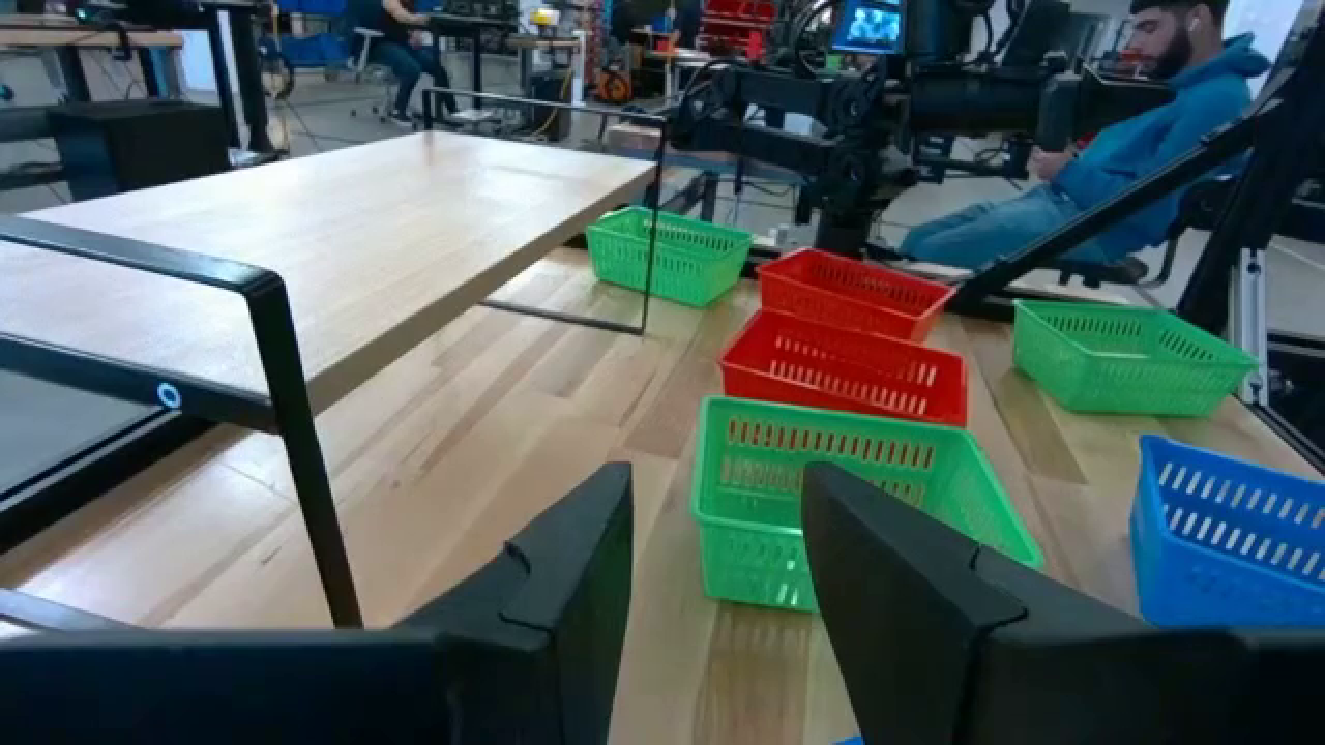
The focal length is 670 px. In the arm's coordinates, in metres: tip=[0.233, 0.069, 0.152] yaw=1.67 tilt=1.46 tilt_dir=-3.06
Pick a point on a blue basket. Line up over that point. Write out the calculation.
Blue basket: pixel (1226, 514)
Going straight down, the gripper lands: below the image
Error right in the image: about 0.326 m
Error up in the image: about 0.216 m
Image right, in the arm's axes = (cos(yaw), sin(yaw)) = (cos(1.67), sin(1.67)) = (-0.099, 0.995)
Image up, in the arm's axes = (-sin(yaw), cos(yaw)) = (-0.995, -0.099)
Move = error right * image right + error up * image up = 0.326 * (-0.099, 0.995) + 0.216 * (-0.995, -0.099) = (-0.247, 0.303) m
New position = tip + move = (0.233, 0.069) + (-0.247, 0.303) = (-0.014, 0.372) m
Distance to move = sqrt((-0.247)^2 + 0.303^2) = 0.391 m
Already lined up (within 0.02 m)? 0.391 >= 0.02, so no
